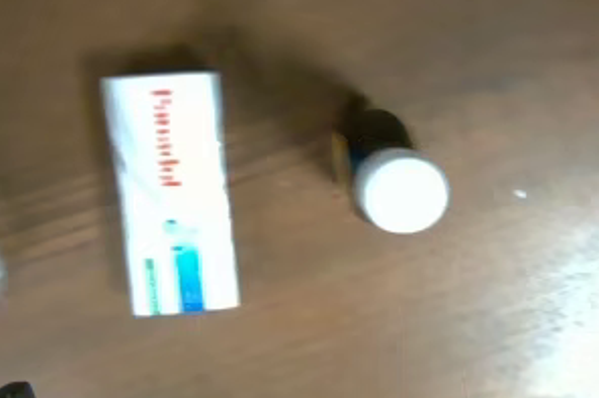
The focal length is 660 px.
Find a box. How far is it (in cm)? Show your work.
Pixel: (162, 108)
Edge pixels: (159, 76), (186, 311)
Span in the image = √((186 − 159)² + (311 − 76)²) = 237 px
True span ≈ 11.9 cm
Depth = focal length × true span ÷ span in the image = 660 × 11.9 ÷ 237 = 33.1 cm
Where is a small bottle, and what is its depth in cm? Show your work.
Pixel: (397, 182)
Edge pixels: (352, 196), (412, 147)
Span in the image = √((412 − 352)² + (196 − 147)²) = 77 px
True span ≈ 2.9 cm
Depth = focal length × true span ÷ span in the image = 660 × 2.9 ÷ 77 = 24.9 cm
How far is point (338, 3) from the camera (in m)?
0.338
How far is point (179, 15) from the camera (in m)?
0.333
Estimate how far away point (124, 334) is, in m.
0.363
